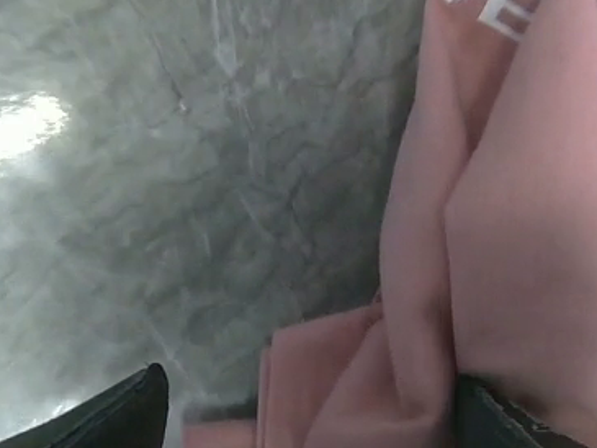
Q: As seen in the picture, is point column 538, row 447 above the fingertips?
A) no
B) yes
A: A
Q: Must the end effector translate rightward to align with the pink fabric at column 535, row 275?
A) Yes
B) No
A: A
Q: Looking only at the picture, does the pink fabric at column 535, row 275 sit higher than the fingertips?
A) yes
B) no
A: A
